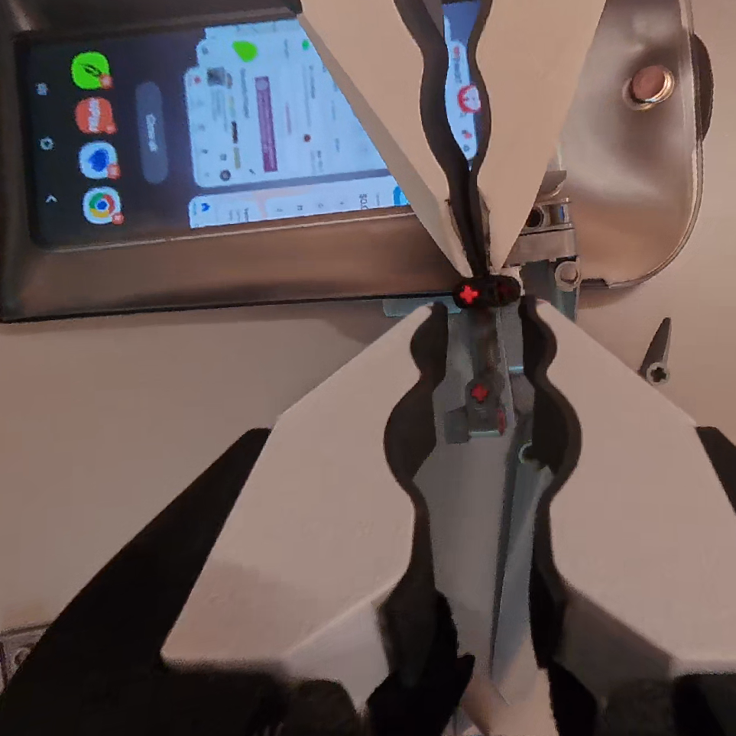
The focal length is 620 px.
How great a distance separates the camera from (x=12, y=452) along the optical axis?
21.1cm

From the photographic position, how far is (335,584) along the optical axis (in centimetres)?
7.2

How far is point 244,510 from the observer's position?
0.084m

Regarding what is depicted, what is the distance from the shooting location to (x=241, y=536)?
0.264 feet

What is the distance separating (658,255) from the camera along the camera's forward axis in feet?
0.552

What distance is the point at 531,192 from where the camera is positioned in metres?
0.129

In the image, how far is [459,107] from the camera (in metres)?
0.176

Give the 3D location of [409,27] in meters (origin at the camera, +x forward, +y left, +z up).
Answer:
(0.117, -0.009, 0.064)

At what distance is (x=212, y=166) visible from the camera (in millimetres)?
191

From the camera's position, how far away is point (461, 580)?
0.616 feet
